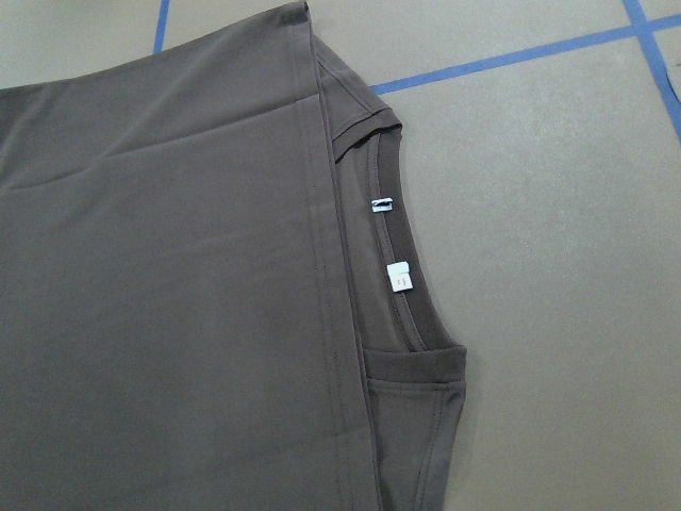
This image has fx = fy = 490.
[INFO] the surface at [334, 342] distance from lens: 30 centimetres
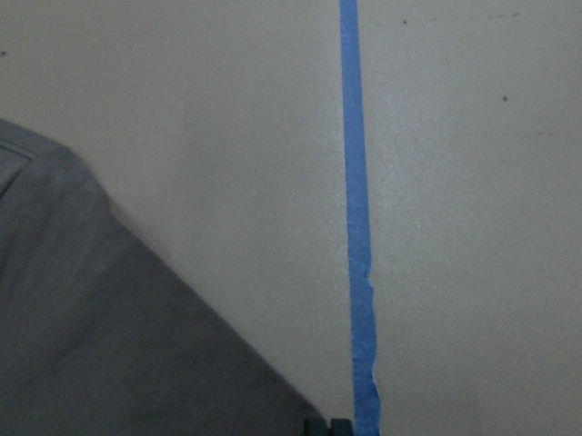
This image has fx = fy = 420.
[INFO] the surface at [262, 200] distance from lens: 20 centimetres
